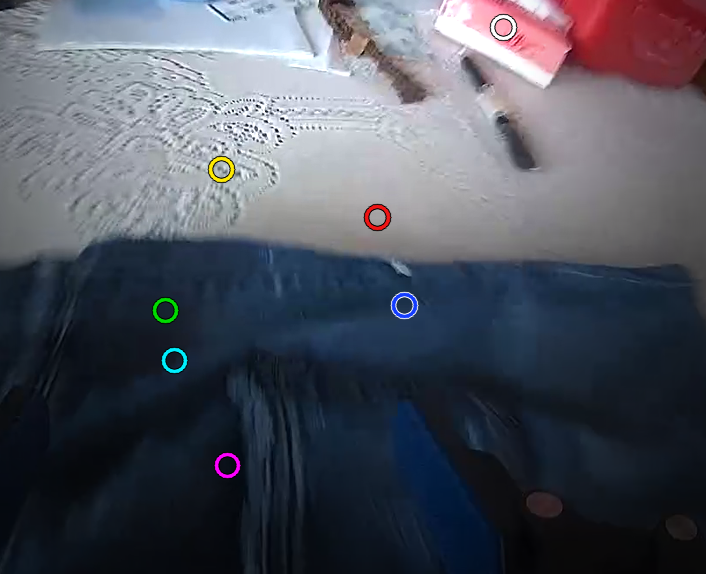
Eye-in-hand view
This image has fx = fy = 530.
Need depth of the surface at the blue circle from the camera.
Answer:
22 cm
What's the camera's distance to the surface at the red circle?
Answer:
28 cm
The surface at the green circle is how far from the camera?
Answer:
18 cm
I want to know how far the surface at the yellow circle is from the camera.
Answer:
26 cm
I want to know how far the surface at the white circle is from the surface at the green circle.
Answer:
39 cm
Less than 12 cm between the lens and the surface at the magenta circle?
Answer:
nope
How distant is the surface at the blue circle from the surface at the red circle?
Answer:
8 cm
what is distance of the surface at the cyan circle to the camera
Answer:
17 cm
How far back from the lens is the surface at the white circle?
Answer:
41 cm
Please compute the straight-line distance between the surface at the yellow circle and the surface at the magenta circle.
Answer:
16 cm
